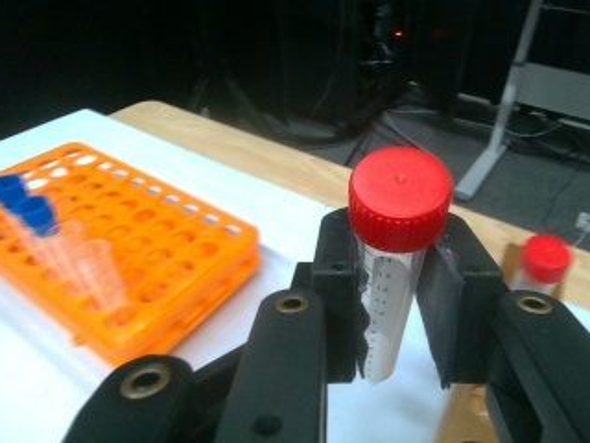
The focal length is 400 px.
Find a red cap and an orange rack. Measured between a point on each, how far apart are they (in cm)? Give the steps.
Red cap: pixel (401, 179), depth: about 7.3 cm
Orange rack: pixel (183, 244), depth: about 29.2 cm
Offset across the image: about 13.3 cm
Depth offset = 29.2 - 7.3 = 21.9 cm
Straight-line distance = sqrt(offset across the image^2 + depth offset^2) = sqrt(13.3^2 + 21.9^2) = 25.6 cm
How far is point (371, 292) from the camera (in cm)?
8.8
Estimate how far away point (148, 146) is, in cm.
47.7
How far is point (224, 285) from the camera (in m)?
0.293
